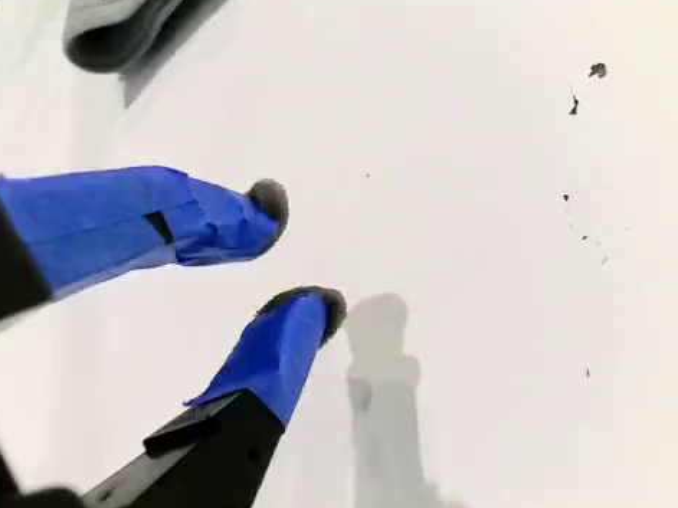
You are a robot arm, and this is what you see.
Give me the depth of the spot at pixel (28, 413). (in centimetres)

27.0 cm

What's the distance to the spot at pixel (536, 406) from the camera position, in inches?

4.8 in

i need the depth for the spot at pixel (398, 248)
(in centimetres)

15.9 cm

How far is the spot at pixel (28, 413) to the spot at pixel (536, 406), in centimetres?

22.1 cm

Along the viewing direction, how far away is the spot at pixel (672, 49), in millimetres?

124 mm

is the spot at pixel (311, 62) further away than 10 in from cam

no

